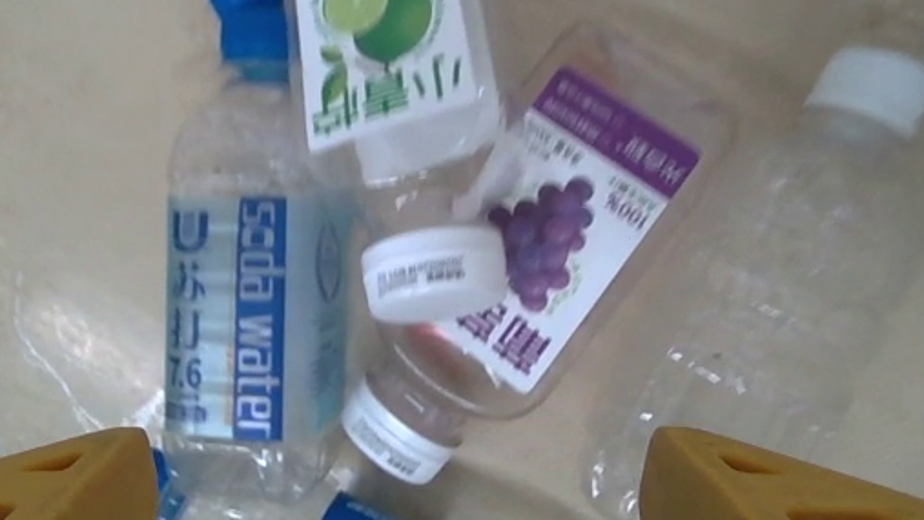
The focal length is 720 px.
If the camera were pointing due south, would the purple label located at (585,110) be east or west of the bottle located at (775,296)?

East.

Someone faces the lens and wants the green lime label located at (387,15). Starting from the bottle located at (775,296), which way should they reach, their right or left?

Right.

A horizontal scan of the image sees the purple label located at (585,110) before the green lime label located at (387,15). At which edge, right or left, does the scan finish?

Left.

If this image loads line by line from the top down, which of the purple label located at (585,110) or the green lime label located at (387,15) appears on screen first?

The green lime label.

